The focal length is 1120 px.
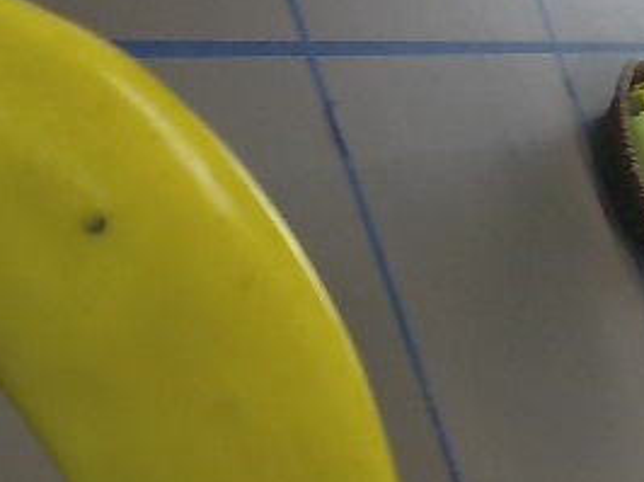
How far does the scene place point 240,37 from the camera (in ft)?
1.984

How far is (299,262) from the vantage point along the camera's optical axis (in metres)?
0.132

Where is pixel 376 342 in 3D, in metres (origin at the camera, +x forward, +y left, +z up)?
(0.626, -0.029, -0.055)

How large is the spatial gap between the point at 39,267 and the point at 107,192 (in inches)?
0.43

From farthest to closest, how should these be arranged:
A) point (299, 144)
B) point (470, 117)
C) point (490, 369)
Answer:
point (470, 117) > point (490, 369) > point (299, 144)

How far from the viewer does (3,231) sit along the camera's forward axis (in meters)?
0.120

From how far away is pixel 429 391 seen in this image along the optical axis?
653mm

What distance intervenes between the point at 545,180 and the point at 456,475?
0.267 m

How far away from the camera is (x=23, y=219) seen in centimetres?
12.0

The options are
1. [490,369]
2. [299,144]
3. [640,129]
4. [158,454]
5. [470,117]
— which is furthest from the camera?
[640,129]

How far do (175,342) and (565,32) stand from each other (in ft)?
2.802

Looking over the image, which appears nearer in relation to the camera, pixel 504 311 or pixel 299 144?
pixel 299 144

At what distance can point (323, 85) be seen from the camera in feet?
2.142

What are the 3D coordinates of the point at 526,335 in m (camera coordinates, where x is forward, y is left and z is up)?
(0.750, -0.131, -0.061)

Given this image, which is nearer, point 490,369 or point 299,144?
point 299,144

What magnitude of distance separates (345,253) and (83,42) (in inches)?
19.56

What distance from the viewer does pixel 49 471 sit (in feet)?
1.442

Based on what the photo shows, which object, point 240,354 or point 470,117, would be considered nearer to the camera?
point 240,354

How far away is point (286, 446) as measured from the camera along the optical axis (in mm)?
120

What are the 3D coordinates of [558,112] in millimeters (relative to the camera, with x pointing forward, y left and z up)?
(880, -179, 98)

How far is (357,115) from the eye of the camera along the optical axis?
0.670m

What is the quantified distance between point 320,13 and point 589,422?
13.02 inches

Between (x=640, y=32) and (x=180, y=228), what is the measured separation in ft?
3.246
